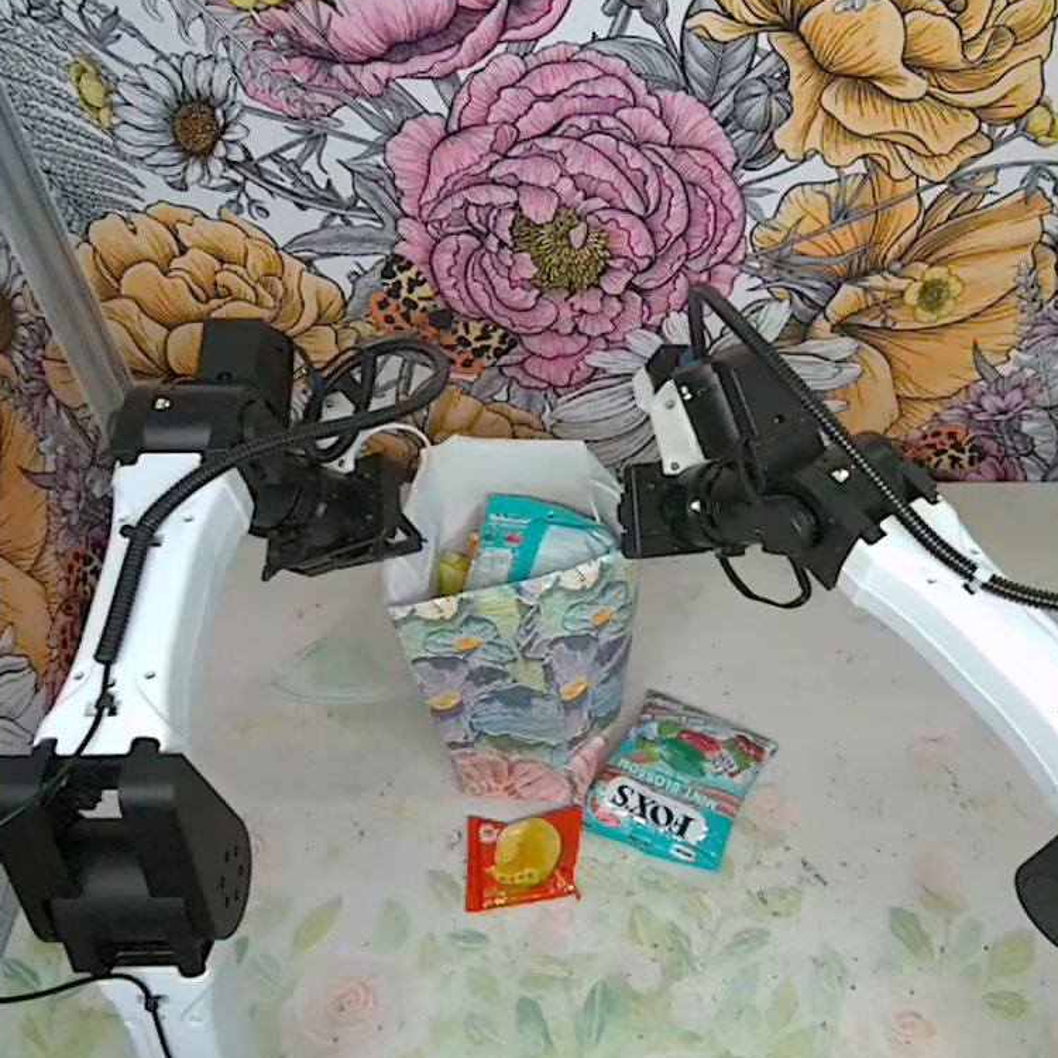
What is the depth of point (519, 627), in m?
0.809
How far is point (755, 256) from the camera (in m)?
1.048
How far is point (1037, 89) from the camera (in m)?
0.928
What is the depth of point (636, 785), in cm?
96.5
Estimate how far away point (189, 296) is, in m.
1.077
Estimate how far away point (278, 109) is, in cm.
93.7
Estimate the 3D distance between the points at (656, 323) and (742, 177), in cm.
17.5
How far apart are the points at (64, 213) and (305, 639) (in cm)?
46.3
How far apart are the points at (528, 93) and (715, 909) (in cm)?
72.2
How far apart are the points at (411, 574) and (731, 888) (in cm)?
38.7
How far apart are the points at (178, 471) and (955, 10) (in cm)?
72.1
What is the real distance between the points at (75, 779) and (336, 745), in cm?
51.9
